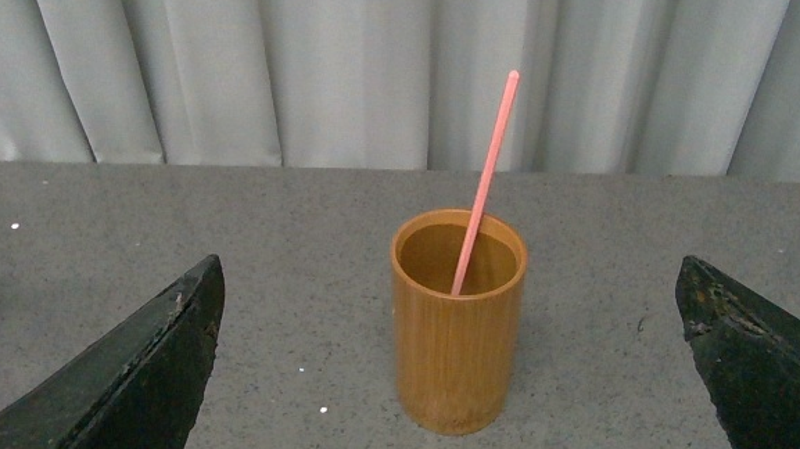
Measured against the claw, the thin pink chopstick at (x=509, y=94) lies right.
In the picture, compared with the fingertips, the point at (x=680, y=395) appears lower.
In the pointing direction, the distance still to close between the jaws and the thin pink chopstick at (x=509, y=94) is 9.6 inches.
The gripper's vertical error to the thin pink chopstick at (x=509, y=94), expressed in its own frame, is 3.1 inches down.
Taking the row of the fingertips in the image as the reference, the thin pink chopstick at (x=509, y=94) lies above it.
